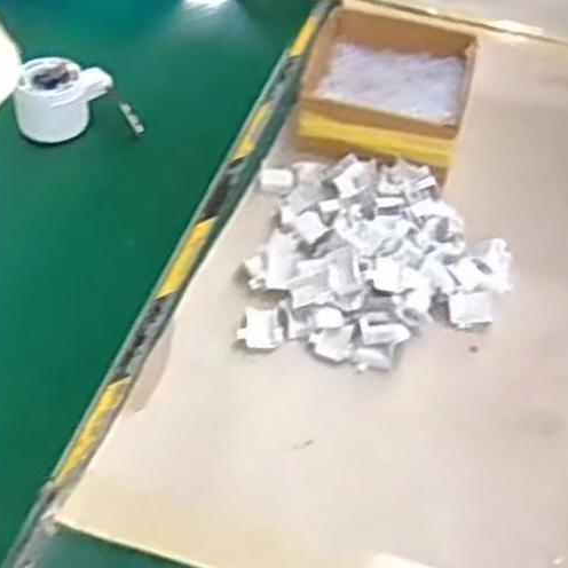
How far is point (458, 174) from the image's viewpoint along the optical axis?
0.778 metres

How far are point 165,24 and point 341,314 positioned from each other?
0.551 m

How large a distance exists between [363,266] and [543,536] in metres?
0.209

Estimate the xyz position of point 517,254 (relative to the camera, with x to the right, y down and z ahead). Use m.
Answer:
(0.184, -0.023, 0.718)

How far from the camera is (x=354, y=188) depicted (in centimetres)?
73.0

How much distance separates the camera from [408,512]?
56.5 cm

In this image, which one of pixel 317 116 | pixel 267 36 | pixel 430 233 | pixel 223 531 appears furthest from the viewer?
pixel 267 36

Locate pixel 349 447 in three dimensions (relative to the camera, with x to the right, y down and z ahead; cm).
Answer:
(4.2, 10.0, 59.1)

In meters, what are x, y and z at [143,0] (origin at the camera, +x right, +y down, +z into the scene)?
(-0.166, -0.334, 1.061)

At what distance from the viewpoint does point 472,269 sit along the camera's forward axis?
67.7 cm

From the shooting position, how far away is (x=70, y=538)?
535 mm

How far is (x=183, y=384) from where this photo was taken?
0.611 metres

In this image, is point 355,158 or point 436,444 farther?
point 355,158

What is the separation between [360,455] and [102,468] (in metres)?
0.155

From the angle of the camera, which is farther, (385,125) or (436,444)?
(385,125)

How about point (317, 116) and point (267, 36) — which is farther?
point (267, 36)

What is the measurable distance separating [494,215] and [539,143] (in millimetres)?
120

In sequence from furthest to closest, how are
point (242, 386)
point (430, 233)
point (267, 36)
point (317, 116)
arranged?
point (267, 36) → point (317, 116) → point (430, 233) → point (242, 386)

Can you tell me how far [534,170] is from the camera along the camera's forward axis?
2.625 ft

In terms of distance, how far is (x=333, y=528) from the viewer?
554 mm

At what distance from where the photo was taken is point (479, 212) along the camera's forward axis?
2.484 feet

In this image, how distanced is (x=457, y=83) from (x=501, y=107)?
2.57 inches

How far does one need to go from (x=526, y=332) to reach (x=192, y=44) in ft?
1.910
